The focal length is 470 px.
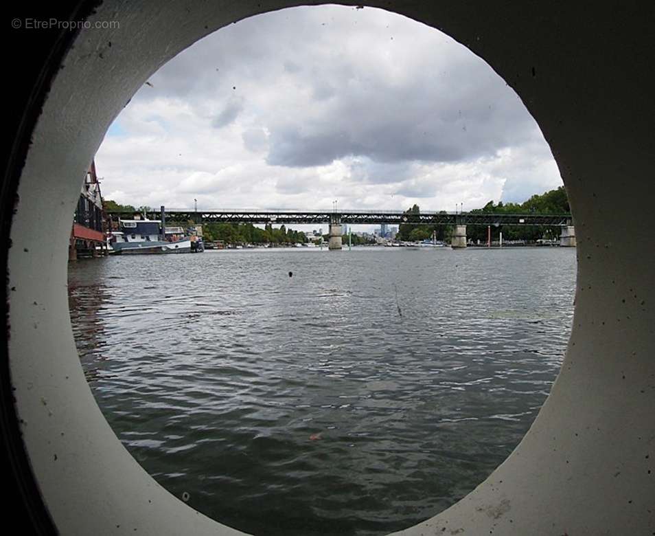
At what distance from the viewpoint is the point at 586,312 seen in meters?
2.68

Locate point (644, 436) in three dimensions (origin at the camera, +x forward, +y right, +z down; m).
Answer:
(2.18, 1.46, 0.78)

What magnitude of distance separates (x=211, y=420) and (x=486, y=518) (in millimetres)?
3800

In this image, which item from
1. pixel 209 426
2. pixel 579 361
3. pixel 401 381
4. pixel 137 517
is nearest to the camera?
pixel 137 517

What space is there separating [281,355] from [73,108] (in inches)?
300

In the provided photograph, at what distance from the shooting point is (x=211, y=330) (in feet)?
38.5

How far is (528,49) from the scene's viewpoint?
96.3 inches

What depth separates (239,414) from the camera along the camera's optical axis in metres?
5.79

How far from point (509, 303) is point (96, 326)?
1346 cm

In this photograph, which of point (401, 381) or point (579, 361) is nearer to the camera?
point (579, 361)

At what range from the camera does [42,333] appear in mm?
1742

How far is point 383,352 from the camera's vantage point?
920 centimetres

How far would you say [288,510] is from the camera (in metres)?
3.69

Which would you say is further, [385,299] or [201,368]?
[385,299]

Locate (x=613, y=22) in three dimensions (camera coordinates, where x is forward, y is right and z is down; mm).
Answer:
(2031, 1227, -1053)

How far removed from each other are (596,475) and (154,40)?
293cm

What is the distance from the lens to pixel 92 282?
27.0 m

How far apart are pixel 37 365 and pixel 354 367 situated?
6.74m

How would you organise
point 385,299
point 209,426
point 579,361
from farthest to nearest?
point 385,299 > point 209,426 > point 579,361

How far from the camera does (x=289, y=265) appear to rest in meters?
51.5

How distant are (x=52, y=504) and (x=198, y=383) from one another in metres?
5.72

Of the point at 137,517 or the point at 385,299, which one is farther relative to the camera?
the point at 385,299

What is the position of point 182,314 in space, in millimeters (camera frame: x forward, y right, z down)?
(14578, -4451, 1427)
